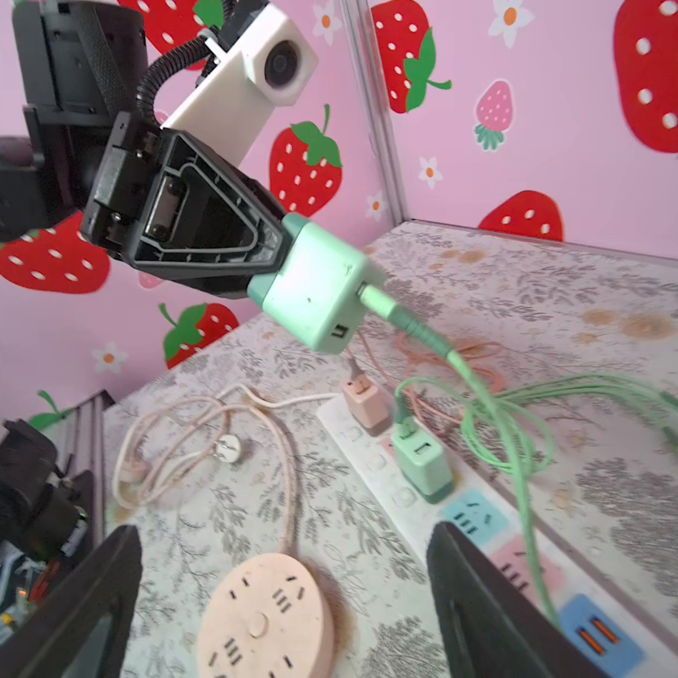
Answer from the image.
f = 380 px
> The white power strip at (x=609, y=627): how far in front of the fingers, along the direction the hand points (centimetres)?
Estimated 5.6 cm.
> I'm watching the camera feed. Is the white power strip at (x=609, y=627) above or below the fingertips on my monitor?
The white power strip at (x=609, y=627) appears below the fingertips in the image.
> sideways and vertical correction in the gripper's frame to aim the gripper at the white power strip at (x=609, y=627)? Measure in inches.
You'd move 7.2 in to the right and 5.7 in down.
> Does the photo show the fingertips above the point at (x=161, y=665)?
Yes.
